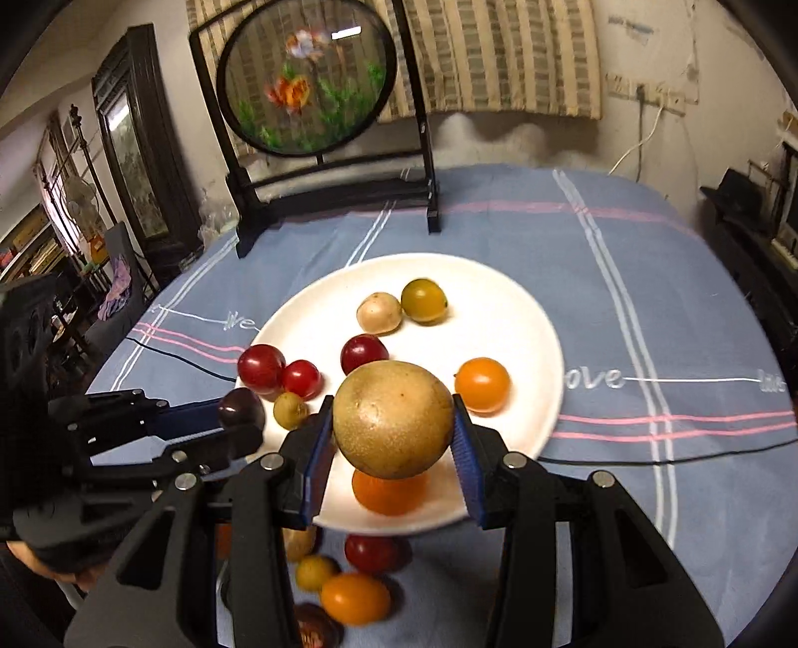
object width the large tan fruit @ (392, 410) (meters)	0.042
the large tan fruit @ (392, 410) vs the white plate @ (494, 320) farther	white plate
